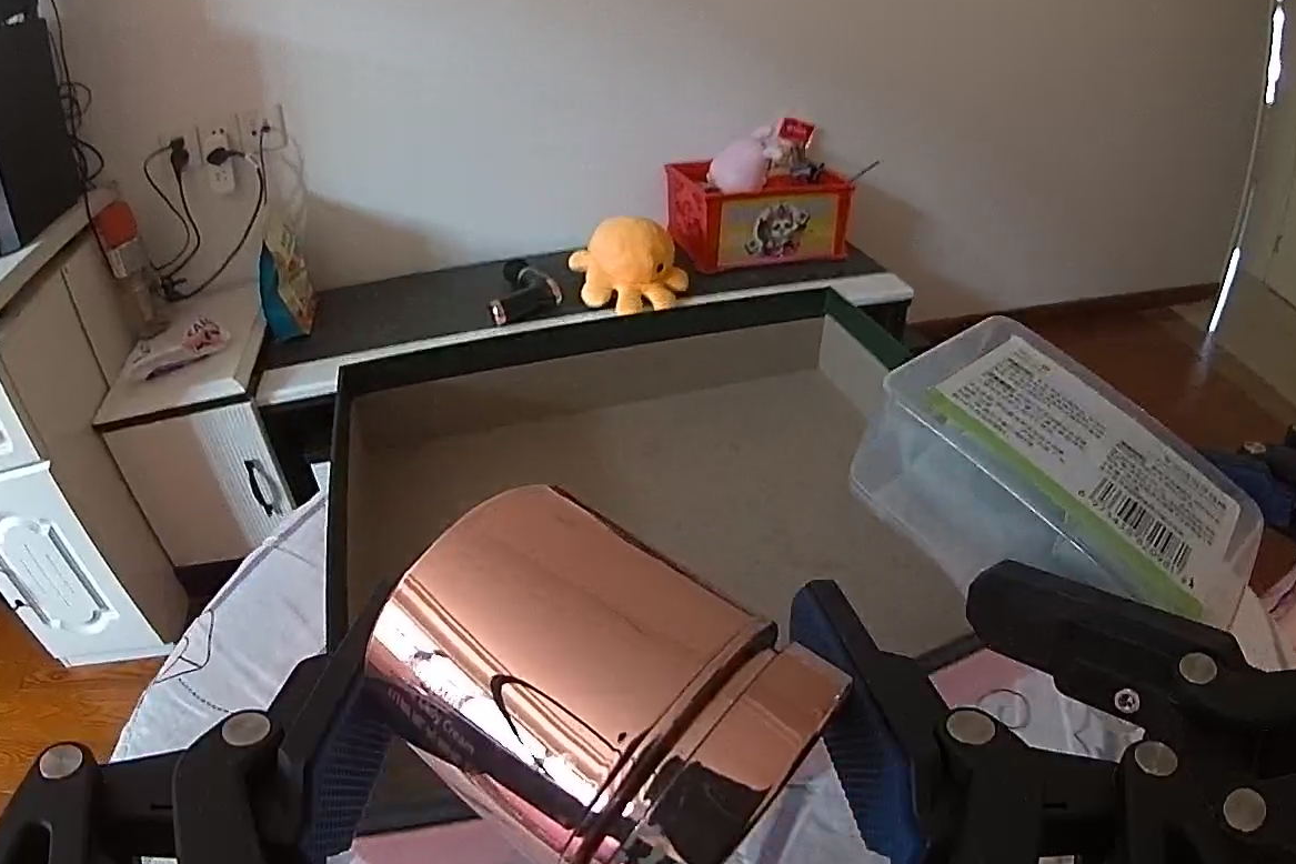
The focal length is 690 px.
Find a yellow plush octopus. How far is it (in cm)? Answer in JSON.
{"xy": [630, 261], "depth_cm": 112.0}
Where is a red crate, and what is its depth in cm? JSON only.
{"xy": [763, 217], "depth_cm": 123.2}
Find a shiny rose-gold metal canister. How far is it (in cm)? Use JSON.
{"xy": [585, 683], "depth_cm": 7.7}
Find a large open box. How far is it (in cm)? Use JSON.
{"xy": [574, 450], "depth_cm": 36.6}
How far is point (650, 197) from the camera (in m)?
1.380
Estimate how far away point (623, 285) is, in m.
1.139
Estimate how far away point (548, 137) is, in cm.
125.2
